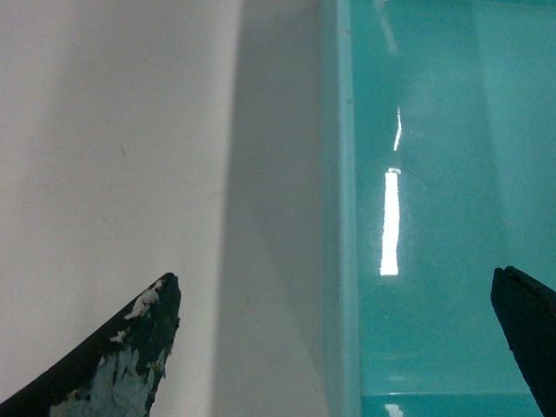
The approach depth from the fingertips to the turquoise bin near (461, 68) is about 6.1 in.
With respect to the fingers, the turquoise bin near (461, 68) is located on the right.
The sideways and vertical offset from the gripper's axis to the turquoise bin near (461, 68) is 3.2 in right and 0.9 in up.
